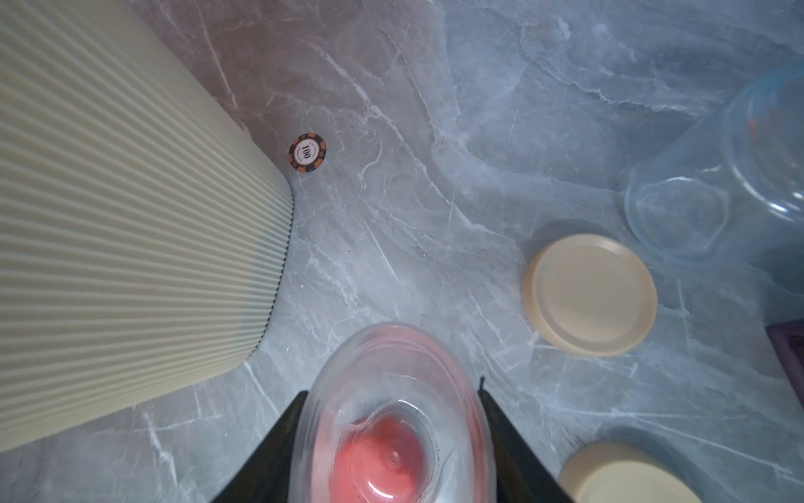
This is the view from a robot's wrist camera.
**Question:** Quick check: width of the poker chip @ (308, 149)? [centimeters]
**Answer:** approx. 4.0 centimeters

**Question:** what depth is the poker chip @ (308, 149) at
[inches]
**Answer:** approx. 11.5 inches

